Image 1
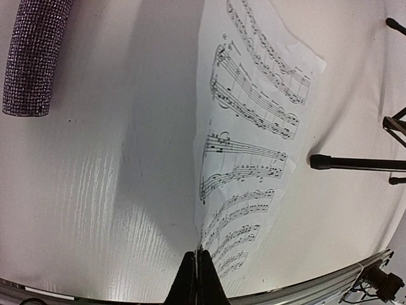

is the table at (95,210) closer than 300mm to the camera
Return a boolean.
True
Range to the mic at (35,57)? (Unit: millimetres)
101mm
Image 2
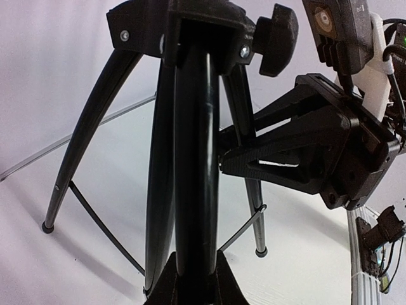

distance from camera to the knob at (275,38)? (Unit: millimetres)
63mm
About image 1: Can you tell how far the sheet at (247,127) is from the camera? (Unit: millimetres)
199mm
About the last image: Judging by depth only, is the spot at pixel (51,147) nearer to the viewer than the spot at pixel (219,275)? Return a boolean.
False
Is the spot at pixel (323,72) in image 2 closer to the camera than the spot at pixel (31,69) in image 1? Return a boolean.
False
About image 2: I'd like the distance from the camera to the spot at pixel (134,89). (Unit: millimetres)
572mm
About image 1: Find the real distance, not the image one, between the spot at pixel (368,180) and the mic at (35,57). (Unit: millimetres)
493mm
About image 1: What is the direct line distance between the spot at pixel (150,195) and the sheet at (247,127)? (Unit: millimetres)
108mm
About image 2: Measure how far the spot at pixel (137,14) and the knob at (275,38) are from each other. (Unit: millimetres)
48mm
